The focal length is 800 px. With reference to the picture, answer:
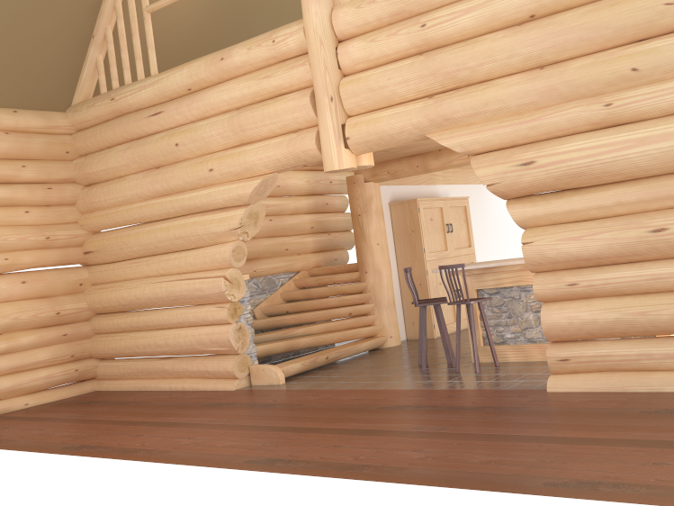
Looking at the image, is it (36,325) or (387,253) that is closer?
(36,325)

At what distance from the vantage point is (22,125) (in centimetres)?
1195

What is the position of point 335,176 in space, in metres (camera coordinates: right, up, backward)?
(-0.03, 1.40, -14.68)

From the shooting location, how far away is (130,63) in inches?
511

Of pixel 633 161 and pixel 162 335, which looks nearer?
pixel 633 161

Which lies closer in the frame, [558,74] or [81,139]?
[558,74]

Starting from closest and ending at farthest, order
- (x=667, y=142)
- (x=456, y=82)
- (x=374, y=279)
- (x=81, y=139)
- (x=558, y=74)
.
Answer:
(x=667, y=142) → (x=558, y=74) → (x=456, y=82) → (x=81, y=139) → (x=374, y=279)

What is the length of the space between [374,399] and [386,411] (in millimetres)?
770

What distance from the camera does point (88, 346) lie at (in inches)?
494

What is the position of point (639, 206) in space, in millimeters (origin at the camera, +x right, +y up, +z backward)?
(2806, 430, -7367)

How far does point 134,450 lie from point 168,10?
25.8ft

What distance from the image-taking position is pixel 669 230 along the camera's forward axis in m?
7.07

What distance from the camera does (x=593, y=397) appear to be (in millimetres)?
7310

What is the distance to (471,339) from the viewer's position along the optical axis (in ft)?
33.9

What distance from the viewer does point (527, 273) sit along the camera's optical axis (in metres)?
9.77

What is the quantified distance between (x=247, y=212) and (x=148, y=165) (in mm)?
1989

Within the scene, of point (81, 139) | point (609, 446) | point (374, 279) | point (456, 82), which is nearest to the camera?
point (609, 446)

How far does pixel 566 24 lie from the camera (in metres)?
7.54

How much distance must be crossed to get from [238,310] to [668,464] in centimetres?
677

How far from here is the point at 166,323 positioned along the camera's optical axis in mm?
11479

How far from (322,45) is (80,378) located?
6.54 metres

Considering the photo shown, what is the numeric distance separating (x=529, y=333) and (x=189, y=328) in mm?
4674

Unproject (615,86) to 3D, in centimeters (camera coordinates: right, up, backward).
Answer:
(258, 154, -737)
